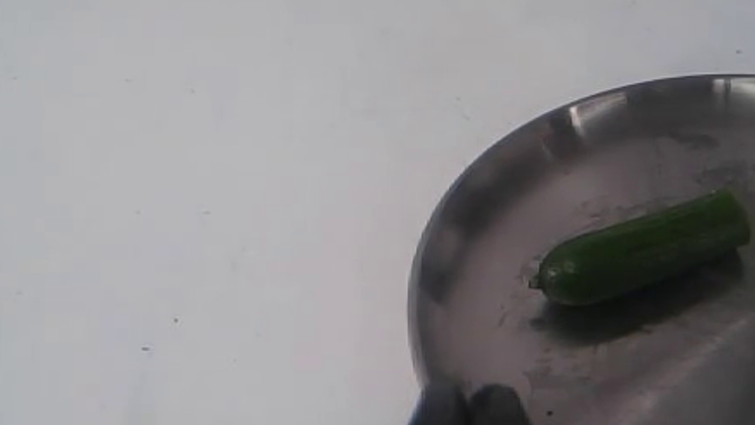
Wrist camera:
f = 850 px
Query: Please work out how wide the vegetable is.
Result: 1.0 in
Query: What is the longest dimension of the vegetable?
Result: 3.4 in
